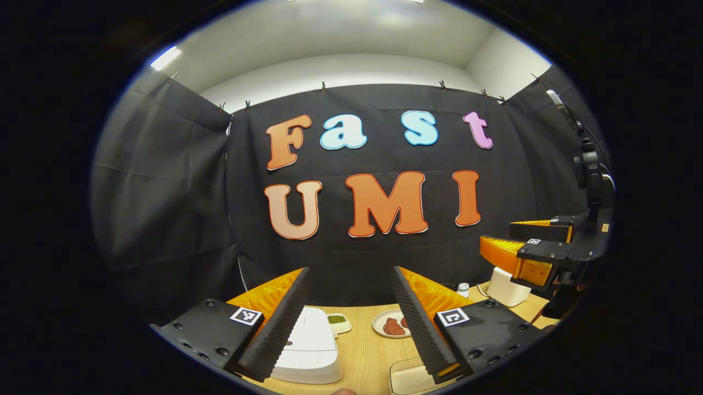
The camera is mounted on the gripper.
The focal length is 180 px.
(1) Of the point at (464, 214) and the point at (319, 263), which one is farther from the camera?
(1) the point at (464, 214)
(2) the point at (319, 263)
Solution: (2)
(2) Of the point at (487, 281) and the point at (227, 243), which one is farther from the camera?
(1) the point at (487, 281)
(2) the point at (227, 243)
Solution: (2)
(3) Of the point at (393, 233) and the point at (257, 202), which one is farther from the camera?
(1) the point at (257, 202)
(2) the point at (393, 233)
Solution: (1)
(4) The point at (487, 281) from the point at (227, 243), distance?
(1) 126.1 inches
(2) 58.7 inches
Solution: (2)
